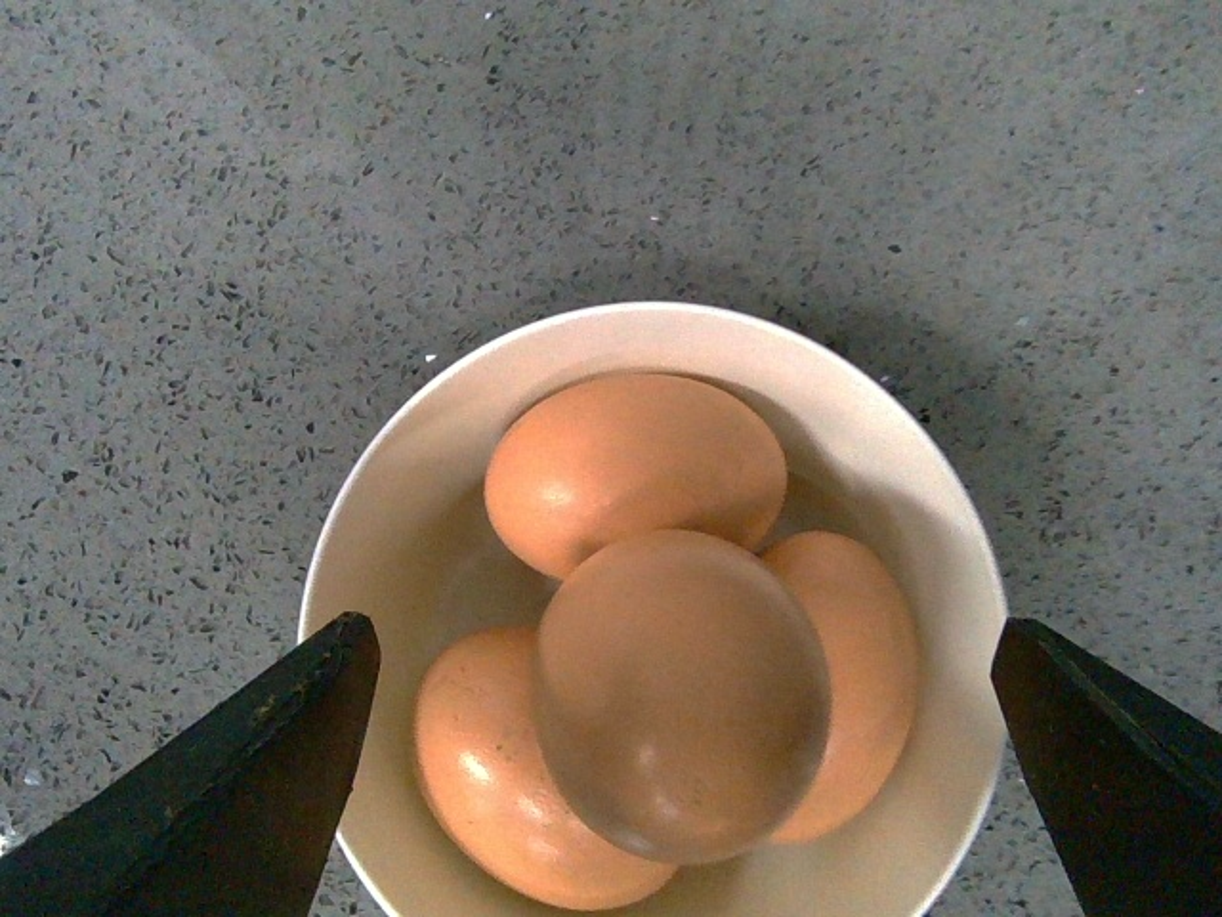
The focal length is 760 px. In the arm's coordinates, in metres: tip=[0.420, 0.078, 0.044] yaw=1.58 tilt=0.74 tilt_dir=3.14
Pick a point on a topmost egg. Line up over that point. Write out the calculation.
Topmost egg: pixel (682, 694)
Spot straight below the gripper: (671, 638)
Gap right in the image ≈ 0.001 m
Gap up in the image ≈ -0.007 m
Image right, in the arm's axes = (cos(yaw), sin(yaw)) = (cos(1.58), sin(1.58)) = (-0.009, 1.000)
Image up, in the arm's axes = (-sin(yaw), cos(yaw)) = (-1.000, -0.009)
Move = gap right × image right + gap up × image up = 0.001 × (-0.009, 1.000) + (-0.007) × (-1.000, -0.009) = (0.007, 0.001) m
Goal = tip + move = (0.420, 0.078) + (0.007, 0.001) = (0.427, 0.079) m
Distance to move = √(0.007² + 0.001²) = 0.007 m
Lined up before the move (within 0.02 m)? 0.007 < 0.02, so yes
